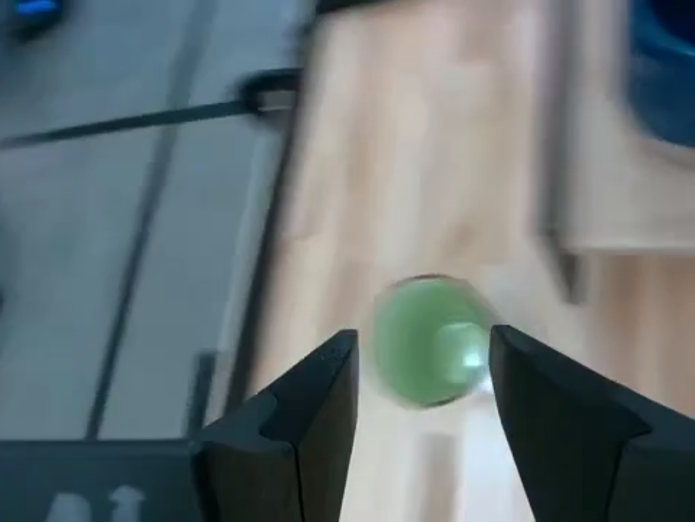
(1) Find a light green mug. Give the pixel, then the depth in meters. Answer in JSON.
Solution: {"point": [429, 341], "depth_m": 0.324}
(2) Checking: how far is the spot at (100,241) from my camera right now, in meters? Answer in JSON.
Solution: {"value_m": 2.130}
